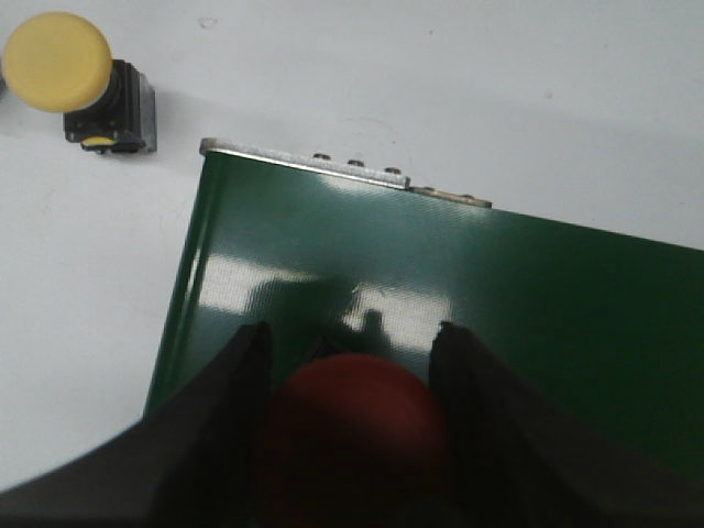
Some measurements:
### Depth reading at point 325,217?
20.1 cm

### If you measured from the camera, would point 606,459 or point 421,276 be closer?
point 606,459

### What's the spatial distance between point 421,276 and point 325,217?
4.2 cm

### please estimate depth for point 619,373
20.1 cm

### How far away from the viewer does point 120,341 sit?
25.7 cm

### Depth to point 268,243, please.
19.8 cm

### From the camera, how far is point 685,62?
29.4 cm

